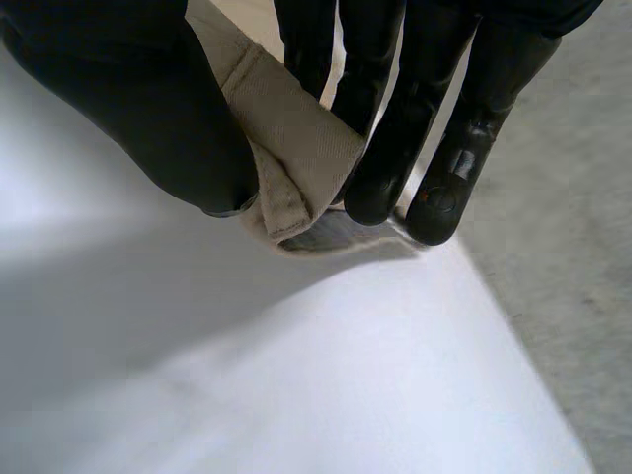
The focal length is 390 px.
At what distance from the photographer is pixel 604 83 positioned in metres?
0.465

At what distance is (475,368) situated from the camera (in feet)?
1.356

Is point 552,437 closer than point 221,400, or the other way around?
point 221,400

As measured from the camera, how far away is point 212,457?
17.5 centimetres

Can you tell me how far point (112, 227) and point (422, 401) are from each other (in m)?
0.262

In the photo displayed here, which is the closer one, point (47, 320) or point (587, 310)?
point (47, 320)

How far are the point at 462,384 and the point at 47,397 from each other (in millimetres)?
349

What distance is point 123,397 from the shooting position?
161 mm

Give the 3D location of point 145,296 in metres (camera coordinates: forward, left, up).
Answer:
(0.189, 0.081, -0.031)

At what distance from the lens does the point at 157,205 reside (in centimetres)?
22.0

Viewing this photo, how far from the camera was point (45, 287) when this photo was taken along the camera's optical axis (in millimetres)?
160

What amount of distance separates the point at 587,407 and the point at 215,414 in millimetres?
571

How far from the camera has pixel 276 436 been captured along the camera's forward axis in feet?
0.666

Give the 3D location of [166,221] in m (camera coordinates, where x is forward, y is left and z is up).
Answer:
(0.218, 0.082, 0.007)

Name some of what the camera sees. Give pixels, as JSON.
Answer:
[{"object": "stitched hem", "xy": [287, 138]}]

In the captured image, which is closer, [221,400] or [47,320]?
[47,320]

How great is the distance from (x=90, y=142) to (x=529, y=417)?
529mm

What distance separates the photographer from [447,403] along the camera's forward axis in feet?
1.114
